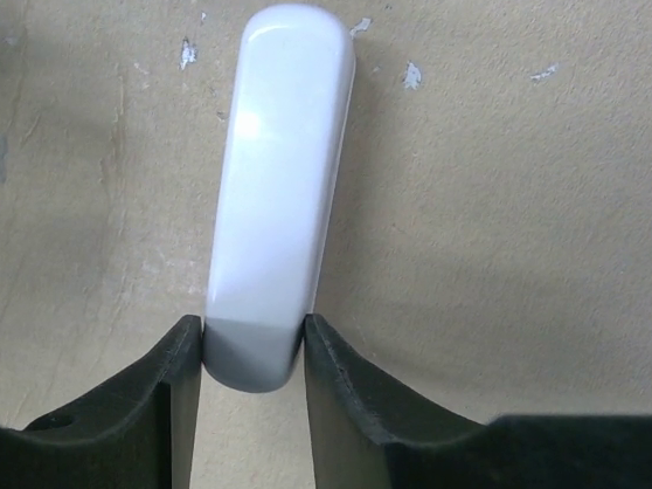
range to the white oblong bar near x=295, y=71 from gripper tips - 3 inches
